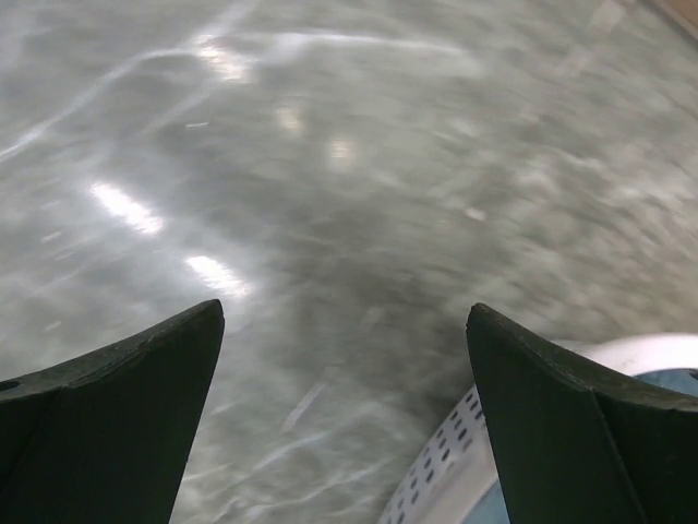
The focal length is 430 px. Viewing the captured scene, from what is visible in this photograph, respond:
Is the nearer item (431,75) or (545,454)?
(545,454)

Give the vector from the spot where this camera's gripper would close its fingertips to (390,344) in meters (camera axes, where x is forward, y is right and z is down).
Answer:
(0.069, 0.022, 0.025)

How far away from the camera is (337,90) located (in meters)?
0.205

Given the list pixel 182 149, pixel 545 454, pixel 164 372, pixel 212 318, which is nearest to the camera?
pixel 545 454

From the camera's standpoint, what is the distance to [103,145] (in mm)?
204

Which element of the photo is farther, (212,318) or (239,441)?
(239,441)

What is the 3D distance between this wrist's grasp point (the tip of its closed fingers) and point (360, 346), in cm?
7.4

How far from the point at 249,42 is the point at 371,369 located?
0.560 ft

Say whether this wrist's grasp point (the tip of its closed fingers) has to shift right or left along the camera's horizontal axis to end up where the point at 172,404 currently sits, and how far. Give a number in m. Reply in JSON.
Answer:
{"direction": "left", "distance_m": 0.043}

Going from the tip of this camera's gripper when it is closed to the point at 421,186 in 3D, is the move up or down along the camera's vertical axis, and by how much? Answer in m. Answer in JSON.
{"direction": "up", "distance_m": 0.055}

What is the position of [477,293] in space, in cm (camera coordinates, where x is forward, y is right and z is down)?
(21.7, 6.1, 1.7)

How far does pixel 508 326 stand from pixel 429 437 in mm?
132

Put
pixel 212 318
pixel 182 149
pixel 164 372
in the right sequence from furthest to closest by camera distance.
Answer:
1. pixel 182 149
2. pixel 212 318
3. pixel 164 372

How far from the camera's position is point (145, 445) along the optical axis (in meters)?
0.097

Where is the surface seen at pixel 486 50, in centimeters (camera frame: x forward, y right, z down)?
(20.6, 6.3, -10.1)

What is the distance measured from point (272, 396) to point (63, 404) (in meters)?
0.155

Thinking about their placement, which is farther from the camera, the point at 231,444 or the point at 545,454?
the point at 231,444

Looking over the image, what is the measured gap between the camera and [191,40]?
201mm

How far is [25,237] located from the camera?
8.15 inches

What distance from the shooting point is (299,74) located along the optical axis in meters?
0.204

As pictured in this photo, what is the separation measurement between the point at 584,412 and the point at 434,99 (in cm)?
17.1

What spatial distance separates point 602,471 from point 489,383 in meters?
0.057

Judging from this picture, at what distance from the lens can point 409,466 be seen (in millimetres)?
225

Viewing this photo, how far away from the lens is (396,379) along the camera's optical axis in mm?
220

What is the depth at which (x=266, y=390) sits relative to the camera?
0.717 ft

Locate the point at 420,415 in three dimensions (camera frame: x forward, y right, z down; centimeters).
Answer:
(22.3, 3.3, 8.1)

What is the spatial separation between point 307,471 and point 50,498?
0.170 m
